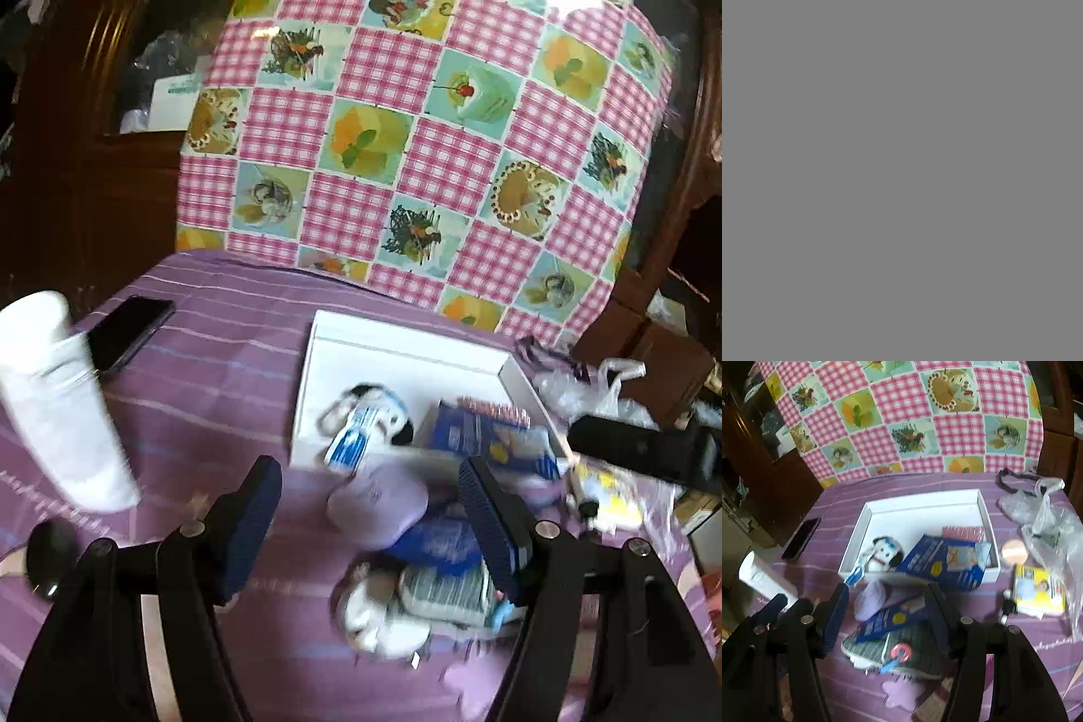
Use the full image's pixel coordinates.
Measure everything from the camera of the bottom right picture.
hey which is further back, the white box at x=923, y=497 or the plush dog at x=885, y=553 The white box
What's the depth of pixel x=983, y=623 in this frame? Roughly 20.5 cm
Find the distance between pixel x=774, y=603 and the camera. Roughly 15.4 cm
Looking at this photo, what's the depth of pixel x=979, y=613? Roughly 21.6 cm
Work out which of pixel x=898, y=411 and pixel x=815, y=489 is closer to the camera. Pixel x=898, y=411
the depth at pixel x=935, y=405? Roughly 30.0 cm
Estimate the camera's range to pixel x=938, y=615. Roughly 8.6 cm
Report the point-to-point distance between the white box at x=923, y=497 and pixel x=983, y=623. Roughly 27.7 cm
